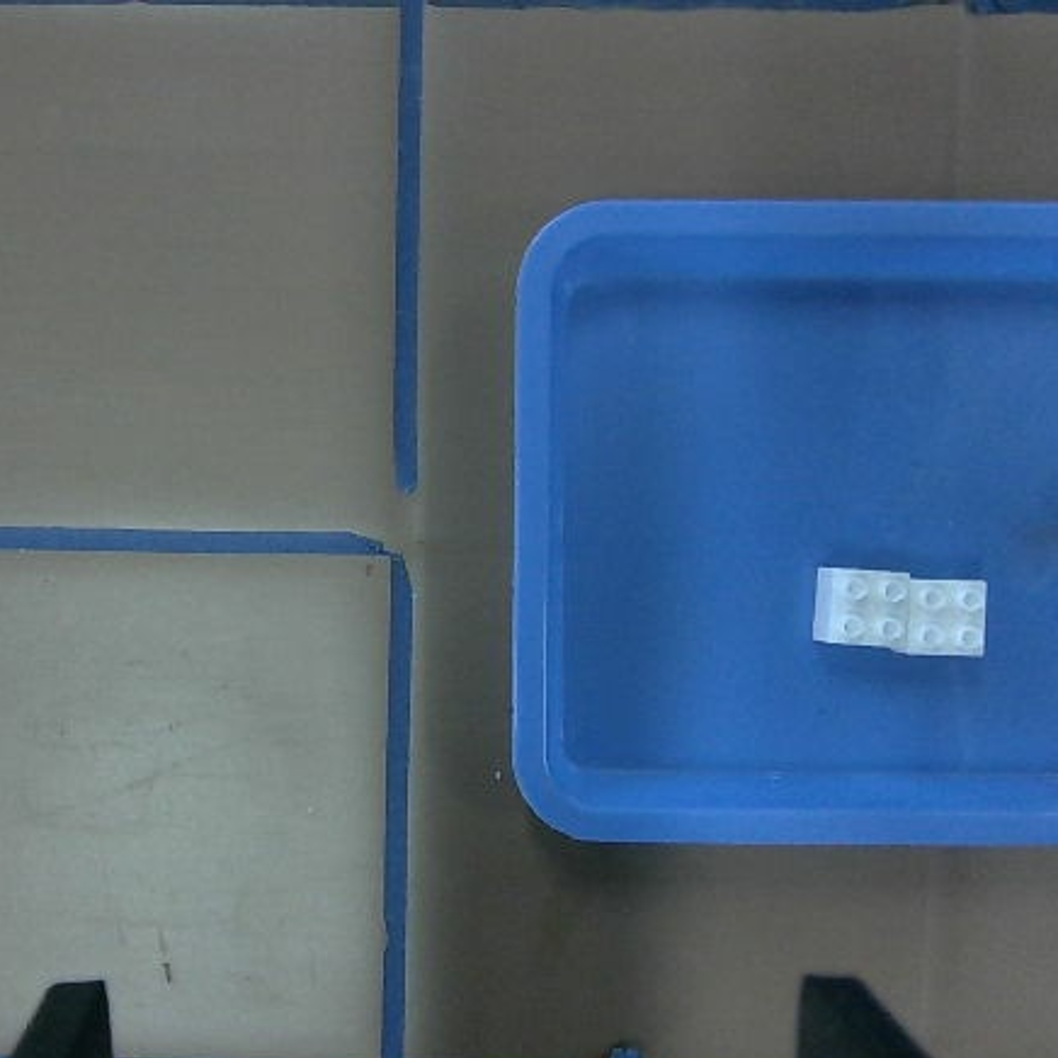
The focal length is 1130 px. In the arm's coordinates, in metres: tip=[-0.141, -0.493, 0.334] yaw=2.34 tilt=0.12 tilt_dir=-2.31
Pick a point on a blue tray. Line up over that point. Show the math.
Blue tray: at (772, 389)
Going straight down, the gripper lands at: (414, 719)
Error right in the picture ≈ 0.161 m
Error up in the picture ≈ 0.143 m
Picture right, in the arm's axes = (cos(yaw), sin(yaw)) = (cos(2.34), sin(2.34)) = (-0.696, 0.718)
Picture up, in the arm's axes = (-sin(yaw), cos(yaw)) = (-0.718, -0.696)
Move = error right × picture right + error up × picture up = 0.161 × (-0.696, 0.718) + 0.143 × (-0.718, -0.696) = (-0.215, 0.016) m
Goal = tip + move = (-0.141, -0.493) + (-0.215, 0.016) = (-0.356, -0.477) m
Distance to move = √((-0.215)² + 0.016²) = 0.216 m
Lined up already (within 0.02 m)? 0.216 ≥ 0.02, so no
